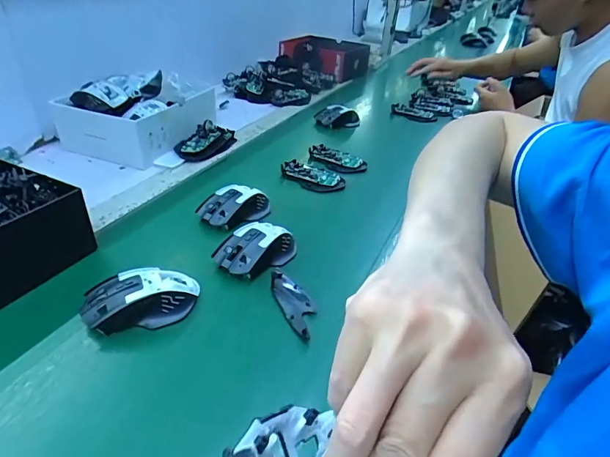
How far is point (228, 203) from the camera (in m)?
0.577
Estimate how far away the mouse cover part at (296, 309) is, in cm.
45.1
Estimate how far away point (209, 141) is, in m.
0.772
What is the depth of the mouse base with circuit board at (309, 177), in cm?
70.8
